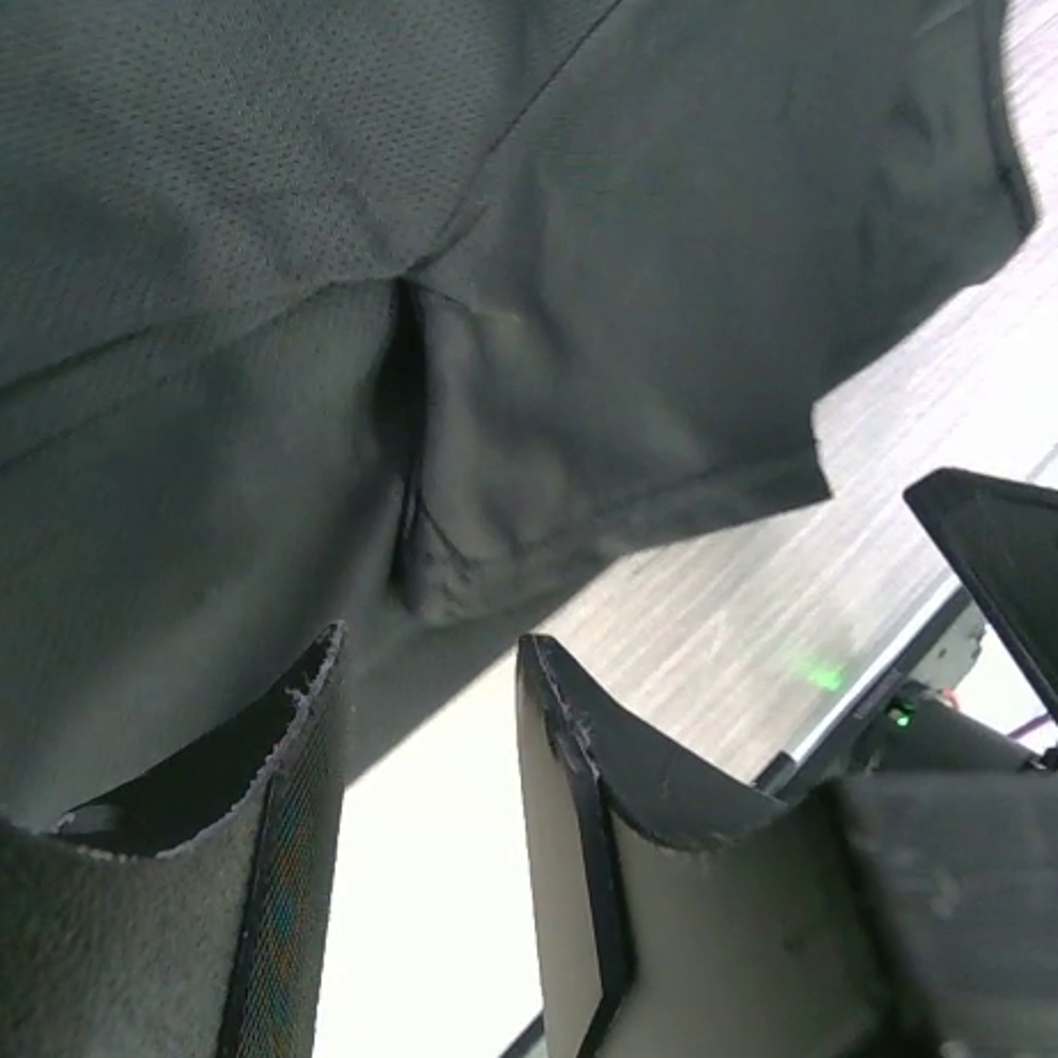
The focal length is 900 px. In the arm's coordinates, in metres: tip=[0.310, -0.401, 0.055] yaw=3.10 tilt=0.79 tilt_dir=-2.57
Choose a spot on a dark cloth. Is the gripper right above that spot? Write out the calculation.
Dark cloth: at (184, 322)
Going straight down, the gripper lands at: (328, 569)
Offset right in the picture: about -0.025 m
Offset up in the picture: about 0.052 m
Picture right, in the arm's axes = (cos(yaw), sin(yaw)) = (cos(3.10), sin(3.10)) = (-0.999, 0.042)
Picture up, in the arm's axes = (-sin(yaw), cos(yaw)) = (-0.042, -0.999)
Move = offset right * picture right + offset up * picture up = -0.025 * (-0.999, 0.042) + 0.052 * (-0.042, -0.999) = (0.023, -0.053) m
Goal = tip + move = (0.310, -0.401) + (0.023, -0.053) = (0.333, -0.454) m
Length of the move = sqrt(0.023^2 + (-0.053)^2) = 0.058 m
Lined up (within 0.02 m)? 0.058 >= 0.02, so no
